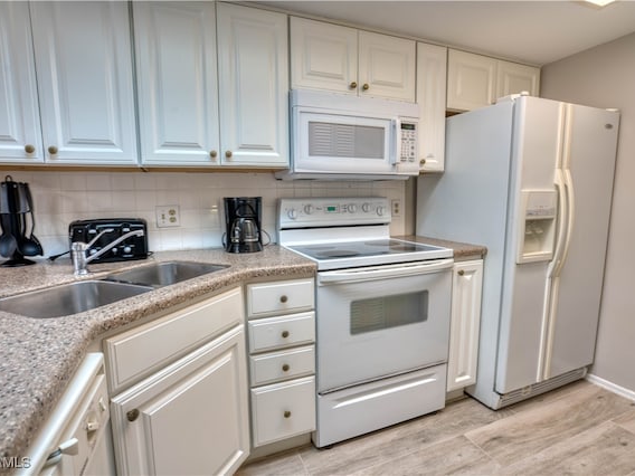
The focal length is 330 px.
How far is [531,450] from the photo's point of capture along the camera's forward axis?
1596mm

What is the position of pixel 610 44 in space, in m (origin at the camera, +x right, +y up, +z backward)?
(1.70, 1.12, -1.97)

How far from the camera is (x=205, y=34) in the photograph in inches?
57.7

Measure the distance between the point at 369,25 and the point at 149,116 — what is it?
122cm

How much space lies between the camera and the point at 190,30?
144cm

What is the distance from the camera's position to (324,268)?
147 centimetres

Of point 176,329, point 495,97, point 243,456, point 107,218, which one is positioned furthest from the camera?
point 495,97

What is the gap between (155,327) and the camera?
0.98 m

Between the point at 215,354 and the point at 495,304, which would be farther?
the point at 495,304

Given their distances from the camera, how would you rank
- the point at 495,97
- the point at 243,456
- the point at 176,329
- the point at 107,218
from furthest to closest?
the point at 495,97 → the point at 107,218 → the point at 243,456 → the point at 176,329

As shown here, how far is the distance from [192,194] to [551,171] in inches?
74.5

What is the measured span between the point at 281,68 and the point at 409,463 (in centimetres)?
194

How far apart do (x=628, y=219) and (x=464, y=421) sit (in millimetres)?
1477

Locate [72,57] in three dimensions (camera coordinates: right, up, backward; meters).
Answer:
(-0.96, 0.71, -1.28)

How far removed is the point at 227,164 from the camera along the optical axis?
1575 mm

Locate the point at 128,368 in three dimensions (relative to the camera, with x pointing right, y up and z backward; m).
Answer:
(-0.52, -0.36, -0.90)

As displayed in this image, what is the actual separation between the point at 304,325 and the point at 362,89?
1259 millimetres

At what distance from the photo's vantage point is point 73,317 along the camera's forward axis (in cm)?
82

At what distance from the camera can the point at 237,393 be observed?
4.42 ft

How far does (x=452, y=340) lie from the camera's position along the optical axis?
184 centimetres

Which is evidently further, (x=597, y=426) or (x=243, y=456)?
(x=597, y=426)

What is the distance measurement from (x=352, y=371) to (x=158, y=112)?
4.81 ft

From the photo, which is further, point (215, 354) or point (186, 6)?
point (186, 6)
